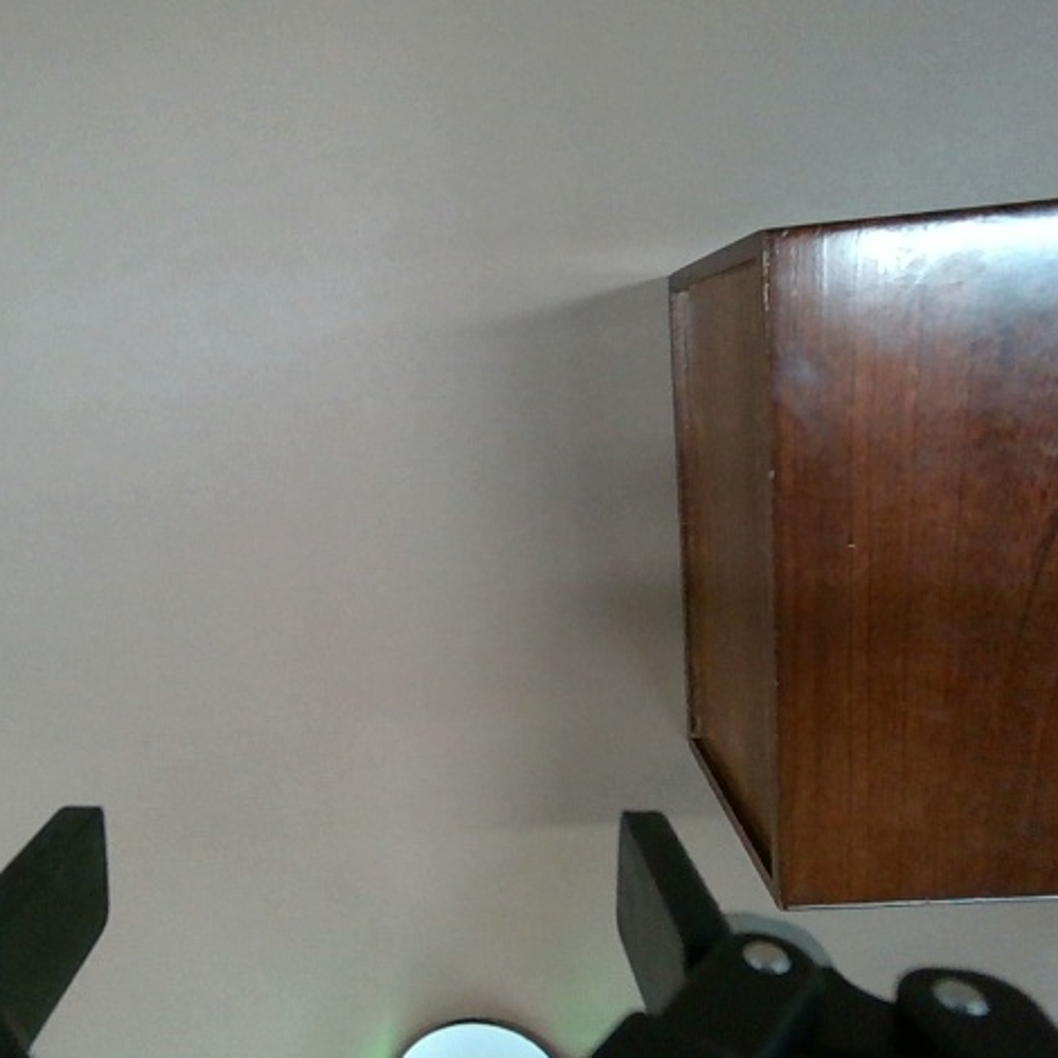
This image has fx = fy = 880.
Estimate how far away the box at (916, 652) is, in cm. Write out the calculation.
Real size ≈ 33.6 cm
Edges: (898, 217), (927, 896)
Size in pixels = sqrt((927 - 898)^2 + (896 - 217)^2) = 680 px
Depth = focal length * real size / size in pixels = 880 * 33.6 / 680 = 43.5 cm
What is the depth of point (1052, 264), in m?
0.388
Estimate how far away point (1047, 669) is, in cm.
41.9
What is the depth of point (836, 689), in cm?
42.9
